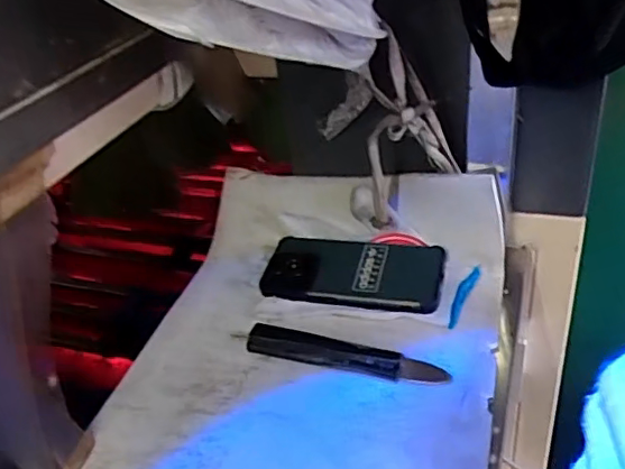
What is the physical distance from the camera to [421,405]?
0.48 metres

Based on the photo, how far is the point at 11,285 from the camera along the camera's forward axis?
409mm

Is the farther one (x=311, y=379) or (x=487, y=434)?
(x=311, y=379)

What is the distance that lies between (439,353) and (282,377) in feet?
0.43

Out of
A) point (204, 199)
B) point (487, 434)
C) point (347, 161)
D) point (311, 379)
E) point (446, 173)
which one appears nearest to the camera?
point (487, 434)

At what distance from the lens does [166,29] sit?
1.238 feet

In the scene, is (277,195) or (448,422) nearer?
(448,422)

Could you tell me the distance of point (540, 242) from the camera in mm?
646

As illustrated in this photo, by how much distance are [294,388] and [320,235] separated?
0.19 m

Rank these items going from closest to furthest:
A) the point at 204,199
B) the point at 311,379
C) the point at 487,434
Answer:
1. the point at 487,434
2. the point at 311,379
3. the point at 204,199

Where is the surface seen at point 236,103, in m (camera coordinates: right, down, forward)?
(-0.074, -0.126, 0.612)

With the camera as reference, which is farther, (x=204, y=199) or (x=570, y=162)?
(x=204, y=199)

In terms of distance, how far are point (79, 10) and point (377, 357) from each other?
33.6 cm

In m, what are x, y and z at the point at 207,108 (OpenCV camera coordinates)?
(-0.102, -0.122, 0.613)

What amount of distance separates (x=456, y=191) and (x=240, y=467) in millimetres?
312

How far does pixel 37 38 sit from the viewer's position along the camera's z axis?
0.41 m

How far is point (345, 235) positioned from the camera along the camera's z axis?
2.101 ft

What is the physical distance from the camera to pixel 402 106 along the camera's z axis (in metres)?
0.53

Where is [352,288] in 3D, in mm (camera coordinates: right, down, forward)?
(37, 49, 577)

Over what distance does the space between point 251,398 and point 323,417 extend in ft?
0.20

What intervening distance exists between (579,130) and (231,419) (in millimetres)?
401

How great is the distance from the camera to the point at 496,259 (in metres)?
0.59

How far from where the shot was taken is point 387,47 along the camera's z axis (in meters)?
0.48
